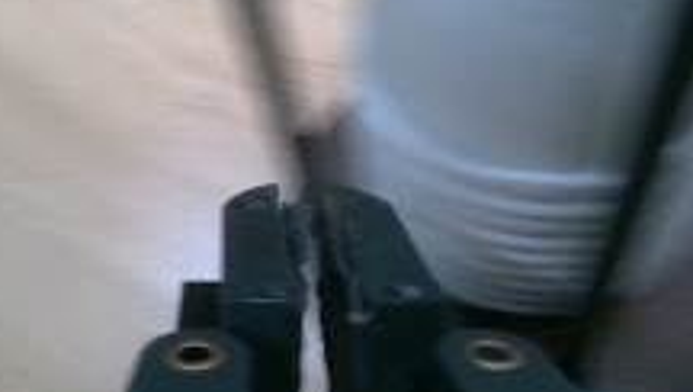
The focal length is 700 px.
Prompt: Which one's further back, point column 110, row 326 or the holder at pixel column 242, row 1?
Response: the holder at pixel column 242, row 1

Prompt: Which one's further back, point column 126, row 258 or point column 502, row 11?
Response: point column 126, row 258

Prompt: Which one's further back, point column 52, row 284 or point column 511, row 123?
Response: point column 52, row 284

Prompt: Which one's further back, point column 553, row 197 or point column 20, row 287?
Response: point column 20, row 287

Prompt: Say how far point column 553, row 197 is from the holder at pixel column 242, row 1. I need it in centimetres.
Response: 16 cm

